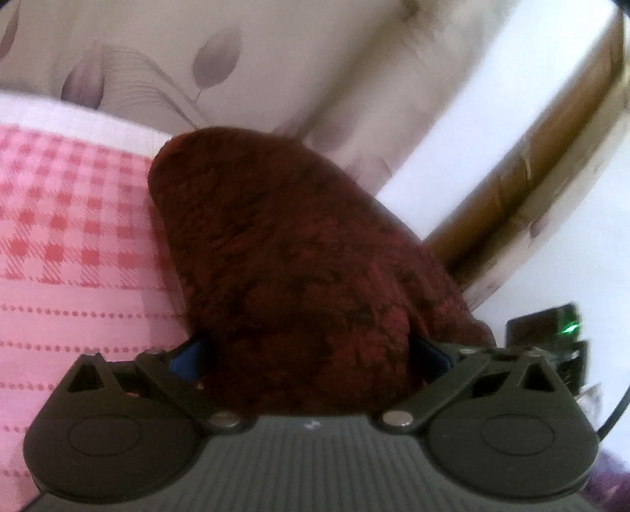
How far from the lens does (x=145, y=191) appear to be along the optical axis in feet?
0.689

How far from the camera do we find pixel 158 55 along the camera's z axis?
9.31 inches

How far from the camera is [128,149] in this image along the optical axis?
22.6 cm

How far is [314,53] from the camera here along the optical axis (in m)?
0.318

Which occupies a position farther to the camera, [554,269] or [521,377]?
[554,269]

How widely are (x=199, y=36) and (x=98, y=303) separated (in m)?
0.302

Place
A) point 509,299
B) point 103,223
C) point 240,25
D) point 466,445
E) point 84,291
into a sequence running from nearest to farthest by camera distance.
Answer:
point 466,445 < point 84,291 < point 103,223 < point 240,25 < point 509,299

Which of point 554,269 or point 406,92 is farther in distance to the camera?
point 554,269

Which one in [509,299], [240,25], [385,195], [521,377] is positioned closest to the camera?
[521,377]

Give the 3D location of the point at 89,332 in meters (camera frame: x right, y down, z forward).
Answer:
(-0.112, 0.036, 0.112)

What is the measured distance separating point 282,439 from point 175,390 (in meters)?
0.036

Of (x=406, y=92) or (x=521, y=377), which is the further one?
(x=406, y=92)

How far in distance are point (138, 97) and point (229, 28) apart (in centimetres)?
13.4

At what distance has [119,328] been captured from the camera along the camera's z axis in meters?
0.128

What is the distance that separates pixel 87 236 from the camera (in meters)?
0.144

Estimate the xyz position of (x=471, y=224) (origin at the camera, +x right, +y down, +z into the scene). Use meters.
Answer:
(0.594, -0.139, 0.989)

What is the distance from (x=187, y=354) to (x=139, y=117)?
324 mm

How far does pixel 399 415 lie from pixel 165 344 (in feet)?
0.431

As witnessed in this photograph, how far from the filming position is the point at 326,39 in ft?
1.005

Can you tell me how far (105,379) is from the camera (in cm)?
6.6

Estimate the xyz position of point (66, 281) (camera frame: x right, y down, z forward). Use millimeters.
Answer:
(-134, 10, 118)

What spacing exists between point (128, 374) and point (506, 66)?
2.498 feet

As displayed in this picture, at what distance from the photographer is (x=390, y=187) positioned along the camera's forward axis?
612 mm
